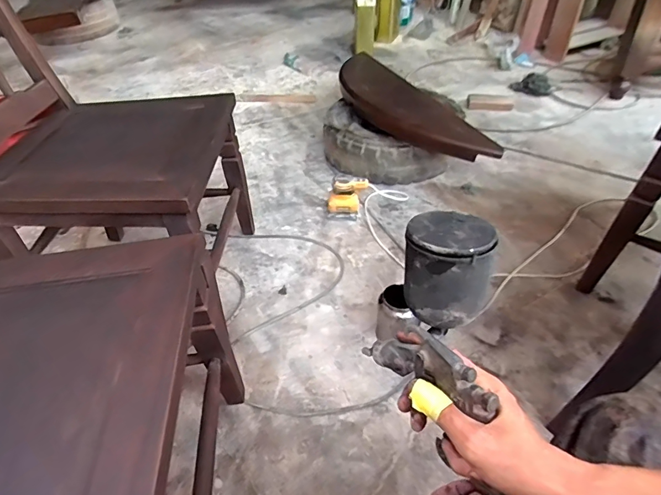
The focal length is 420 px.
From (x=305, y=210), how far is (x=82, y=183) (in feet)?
2.659

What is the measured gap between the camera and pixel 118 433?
1.345ft

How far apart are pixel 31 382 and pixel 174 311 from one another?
6.64 inches

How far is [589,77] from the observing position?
2.193m

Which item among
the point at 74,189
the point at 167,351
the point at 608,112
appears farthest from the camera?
the point at 608,112

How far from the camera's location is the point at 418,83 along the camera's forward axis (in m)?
2.466

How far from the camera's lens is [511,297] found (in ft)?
3.779

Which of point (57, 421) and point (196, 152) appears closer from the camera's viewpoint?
point (57, 421)

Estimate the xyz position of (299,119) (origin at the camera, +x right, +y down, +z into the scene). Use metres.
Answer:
(-0.160, -0.641, 2.083)

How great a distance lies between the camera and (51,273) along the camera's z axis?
591 millimetres

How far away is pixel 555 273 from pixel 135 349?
1127 mm

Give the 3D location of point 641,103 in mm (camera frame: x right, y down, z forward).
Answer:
(1352, -633, 1959)

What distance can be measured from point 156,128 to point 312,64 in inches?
71.86

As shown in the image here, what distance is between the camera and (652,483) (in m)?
0.332

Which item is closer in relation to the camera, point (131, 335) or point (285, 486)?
point (131, 335)

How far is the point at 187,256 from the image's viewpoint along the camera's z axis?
580mm

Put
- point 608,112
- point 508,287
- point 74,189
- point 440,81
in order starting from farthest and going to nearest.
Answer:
1. point 440,81
2. point 608,112
3. point 508,287
4. point 74,189

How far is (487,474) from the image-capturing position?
0.335 metres

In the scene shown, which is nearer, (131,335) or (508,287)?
(131,335)

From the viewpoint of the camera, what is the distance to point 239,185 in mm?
1218

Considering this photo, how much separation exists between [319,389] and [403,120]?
3.418 ft

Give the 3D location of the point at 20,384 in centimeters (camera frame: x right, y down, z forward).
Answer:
(-33.9, 15.0, 43.1)

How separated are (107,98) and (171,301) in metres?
2.054
